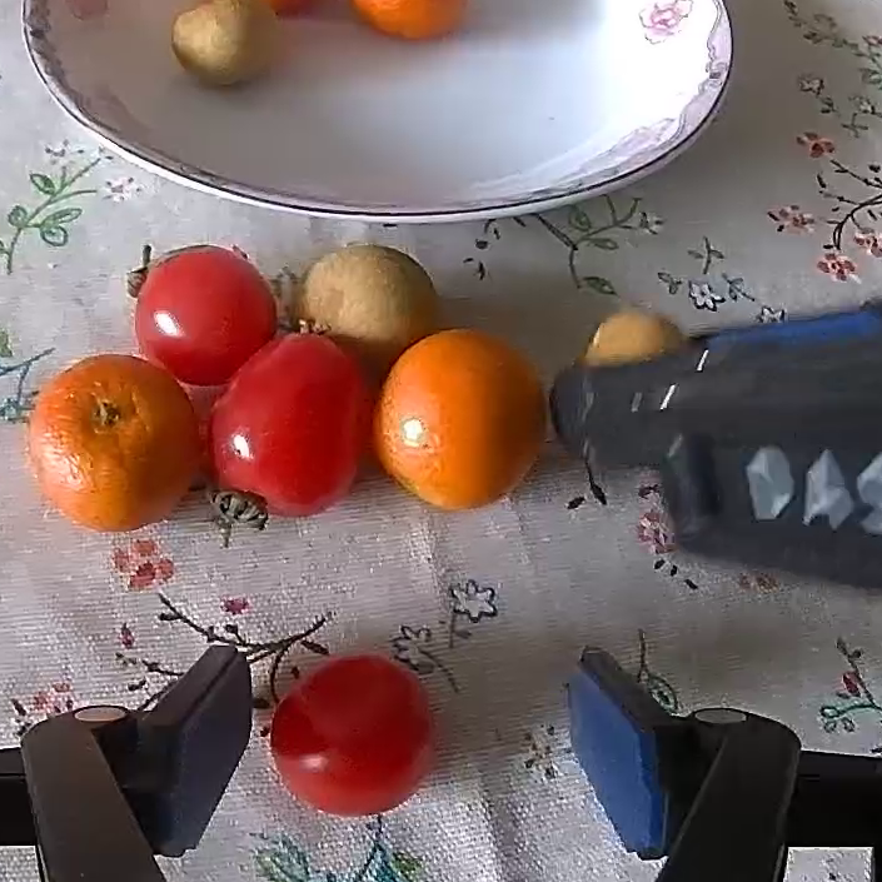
<question>Check whether the lone tomato measures more than 6 centimetres from side to side.</question>
<answer>nope</answer>
